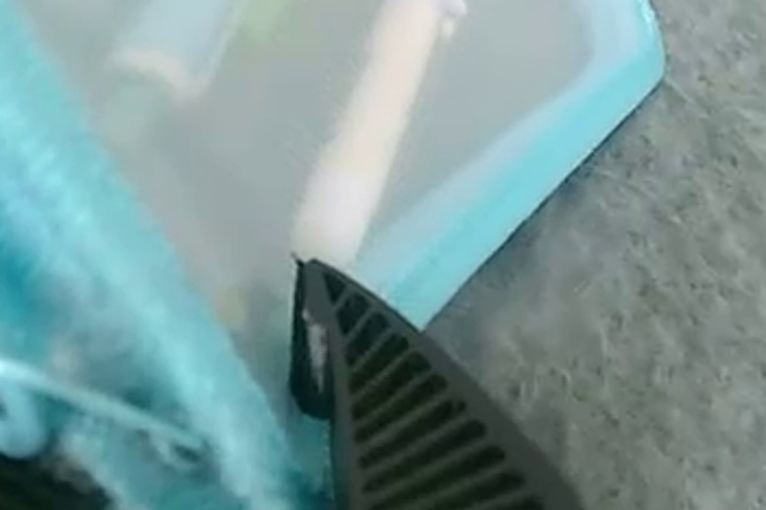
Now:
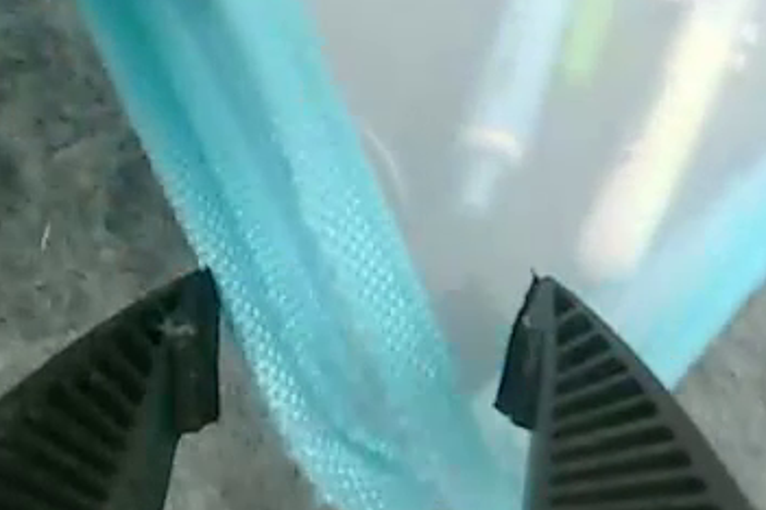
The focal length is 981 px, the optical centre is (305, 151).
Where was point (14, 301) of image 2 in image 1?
out of view
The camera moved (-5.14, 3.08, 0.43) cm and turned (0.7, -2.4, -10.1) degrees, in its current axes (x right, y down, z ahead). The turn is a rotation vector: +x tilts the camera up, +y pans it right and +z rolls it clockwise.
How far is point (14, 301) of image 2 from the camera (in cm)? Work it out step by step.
Match in image 1: out of view, so can't triangulate
Depth ≈ 18.1 cm
